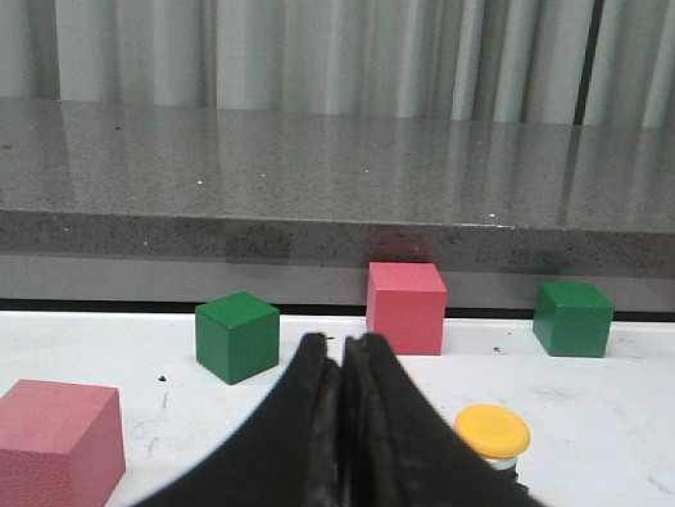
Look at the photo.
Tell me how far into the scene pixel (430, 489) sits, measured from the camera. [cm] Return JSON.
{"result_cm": 6.4}

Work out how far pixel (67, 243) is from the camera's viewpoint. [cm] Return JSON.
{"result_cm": 56.5}

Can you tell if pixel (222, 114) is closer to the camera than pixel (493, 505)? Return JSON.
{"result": false}

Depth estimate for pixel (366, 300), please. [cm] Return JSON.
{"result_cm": 59.7}

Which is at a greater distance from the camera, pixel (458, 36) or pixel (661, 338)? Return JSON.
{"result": "pixel (458, 36)"}

